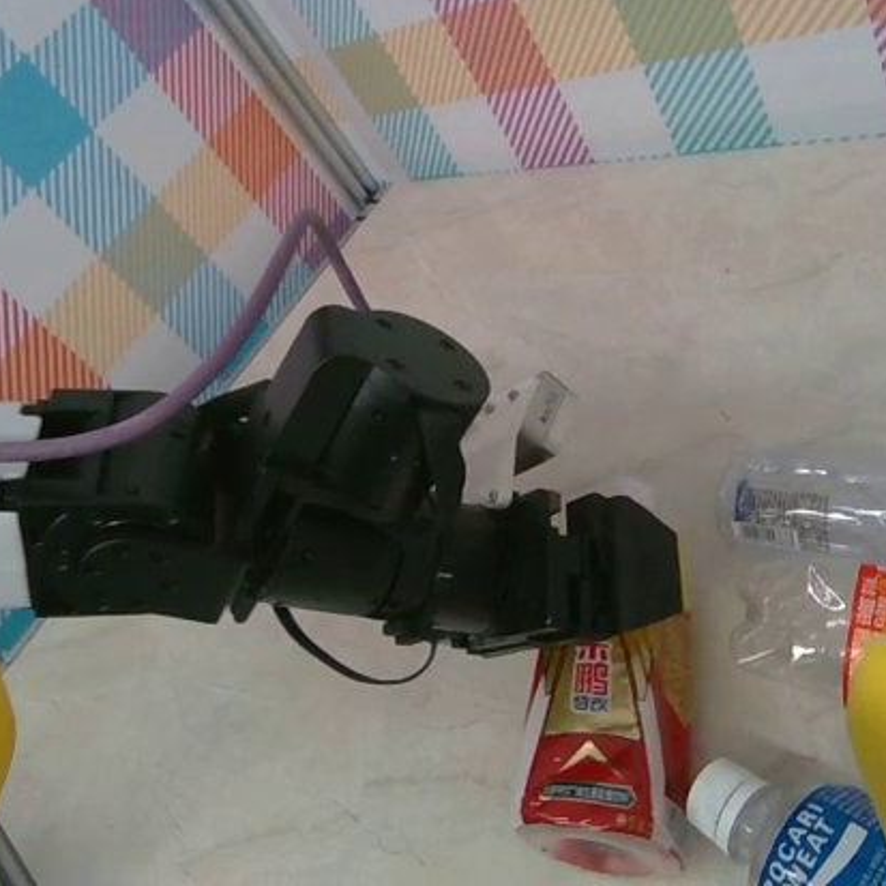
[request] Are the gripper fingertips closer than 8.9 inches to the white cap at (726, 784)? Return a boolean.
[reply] False
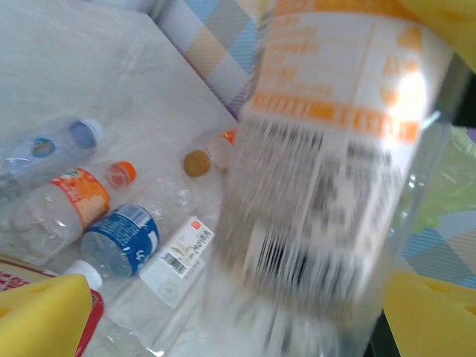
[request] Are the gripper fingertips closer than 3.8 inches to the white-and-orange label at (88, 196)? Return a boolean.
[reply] False
